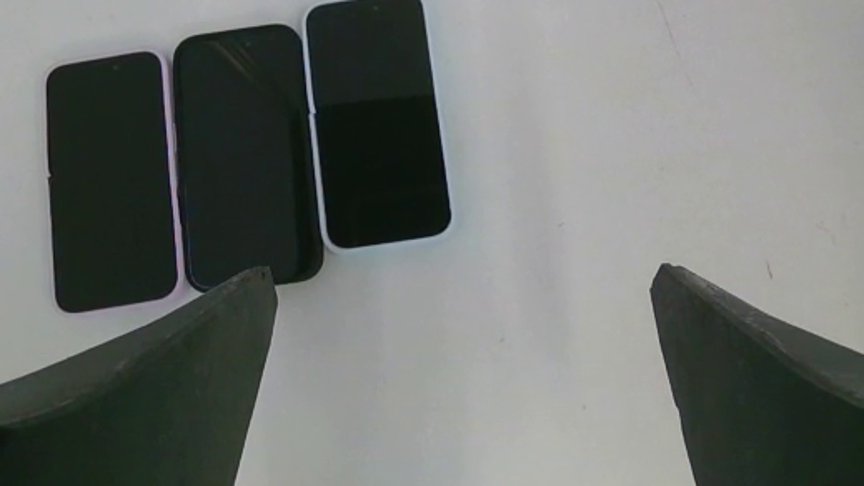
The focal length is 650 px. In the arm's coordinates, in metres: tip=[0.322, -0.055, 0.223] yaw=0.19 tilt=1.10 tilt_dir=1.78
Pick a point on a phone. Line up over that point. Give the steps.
Phone: at (109, 155)
Going straight down, the gripper lands at: (483, 329)
Error right in the image ~ -0.213 m
Error up in the image ~ 0.098 m
Image right, in the arm's axes = (cos(yaw), sin(yaw)) = (cos(0.19), sin(0.19)) = (0.982, 0.189)
Image up, in the arm's axes = (-sin(yaw), cos(yaw)) = (-0.189, 0.982)
Move = error right * image right + error up * image up = -0.213 * (0.982, 0.189) + 0.098 * (-0.189, 0.982) = (-0.228, 0.056) m
New position = tip + move = (0.322, -0.055) + (-0.228, 0.056) = (0.094, 0.001) m
Distance to move = sqrt((-0.228)**2 + 0.056**2) = 0.235 m
Already lined up (within 0.02 m)? 0.235 >= 0.02, so no
